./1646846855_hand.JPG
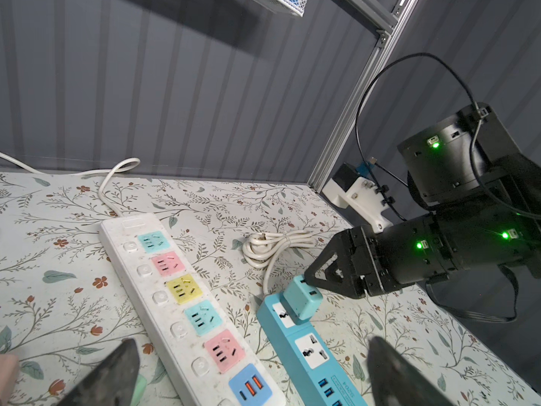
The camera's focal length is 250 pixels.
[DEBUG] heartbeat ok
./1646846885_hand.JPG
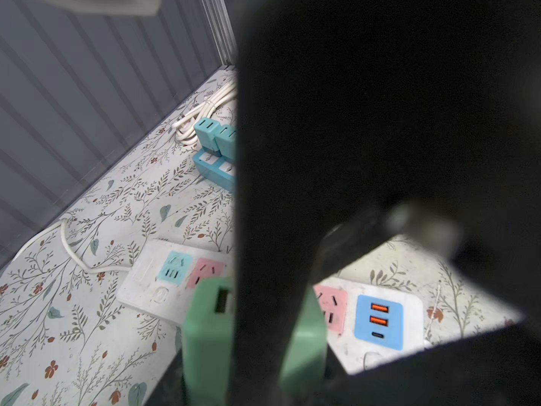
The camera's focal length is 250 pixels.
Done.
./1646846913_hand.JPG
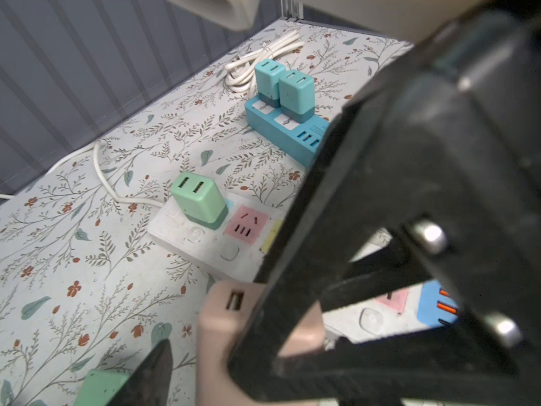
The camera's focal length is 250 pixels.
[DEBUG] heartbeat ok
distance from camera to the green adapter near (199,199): 22 cm
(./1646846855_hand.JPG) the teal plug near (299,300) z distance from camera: 32 cm
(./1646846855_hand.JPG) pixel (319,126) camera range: 78 cm
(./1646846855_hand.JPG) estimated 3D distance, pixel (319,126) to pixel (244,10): 38 cm
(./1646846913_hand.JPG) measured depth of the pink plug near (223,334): 8 cm
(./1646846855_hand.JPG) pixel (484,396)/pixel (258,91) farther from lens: pixel (258,91)
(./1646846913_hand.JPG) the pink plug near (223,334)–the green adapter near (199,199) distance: 15 cm
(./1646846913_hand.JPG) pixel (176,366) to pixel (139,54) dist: 49 cm
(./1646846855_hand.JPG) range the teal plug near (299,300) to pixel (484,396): 34 cm
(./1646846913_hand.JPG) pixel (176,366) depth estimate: 21 cm
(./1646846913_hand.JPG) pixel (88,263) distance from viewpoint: 28 cm
